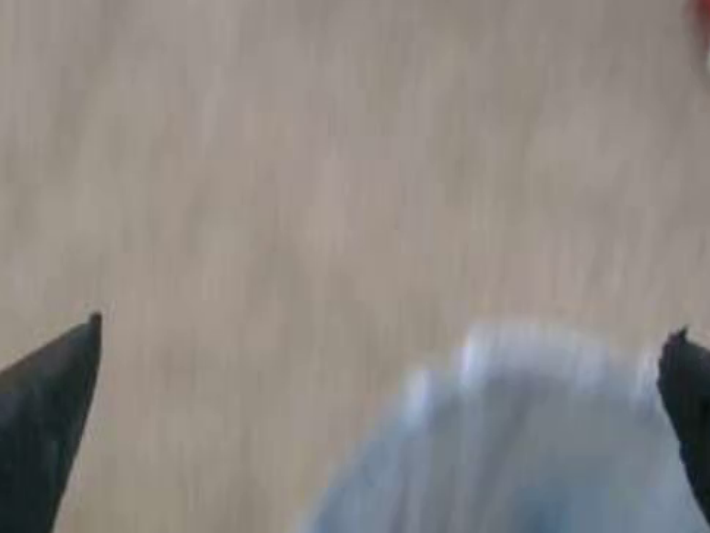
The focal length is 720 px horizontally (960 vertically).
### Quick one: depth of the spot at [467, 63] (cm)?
83.1

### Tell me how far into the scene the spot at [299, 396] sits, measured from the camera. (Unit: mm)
542

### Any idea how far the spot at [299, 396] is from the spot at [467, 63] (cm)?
41.4

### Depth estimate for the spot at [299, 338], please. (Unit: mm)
571

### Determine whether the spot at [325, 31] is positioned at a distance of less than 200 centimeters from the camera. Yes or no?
yes

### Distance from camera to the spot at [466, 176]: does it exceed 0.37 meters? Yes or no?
yes

